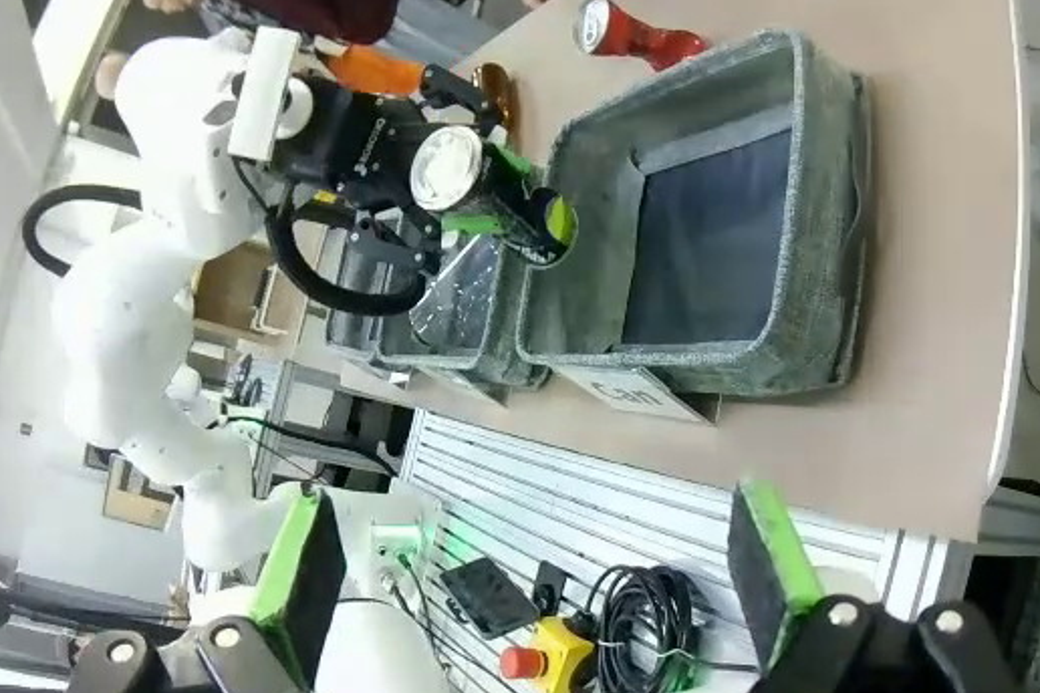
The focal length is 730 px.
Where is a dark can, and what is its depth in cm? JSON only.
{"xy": [466, 180], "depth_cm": 42.6}
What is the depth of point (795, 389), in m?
0.43
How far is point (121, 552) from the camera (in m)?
5.51
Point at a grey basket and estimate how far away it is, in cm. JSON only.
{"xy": [762, 105], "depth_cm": 52.6}
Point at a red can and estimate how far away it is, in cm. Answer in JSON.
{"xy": [605, 31], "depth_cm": 56.2}
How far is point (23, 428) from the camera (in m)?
5.06
